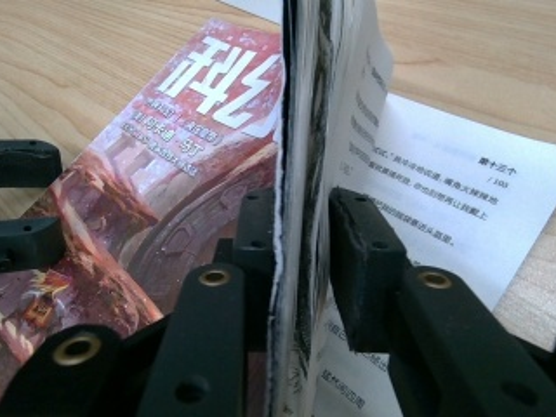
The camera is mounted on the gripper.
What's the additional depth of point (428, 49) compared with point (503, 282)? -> 46mm.
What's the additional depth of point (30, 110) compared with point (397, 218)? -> 83mm.
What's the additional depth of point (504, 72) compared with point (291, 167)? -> 89mm.
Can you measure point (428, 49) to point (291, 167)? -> 138mm.
